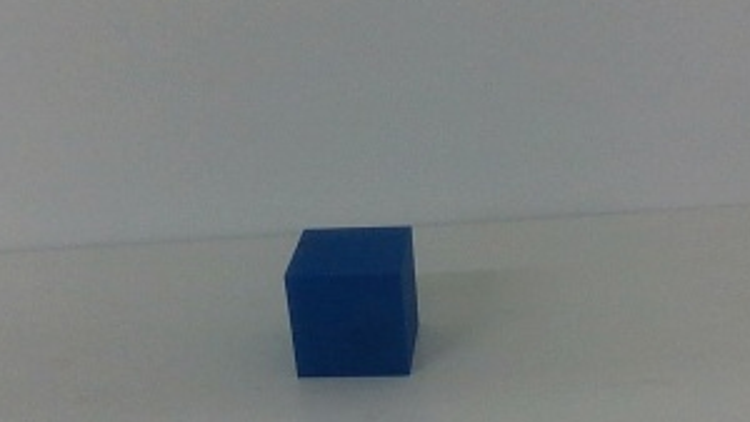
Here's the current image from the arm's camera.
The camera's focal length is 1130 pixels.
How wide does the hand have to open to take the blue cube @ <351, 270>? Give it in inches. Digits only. 2.1
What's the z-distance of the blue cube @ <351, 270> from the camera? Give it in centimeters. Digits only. 47.1
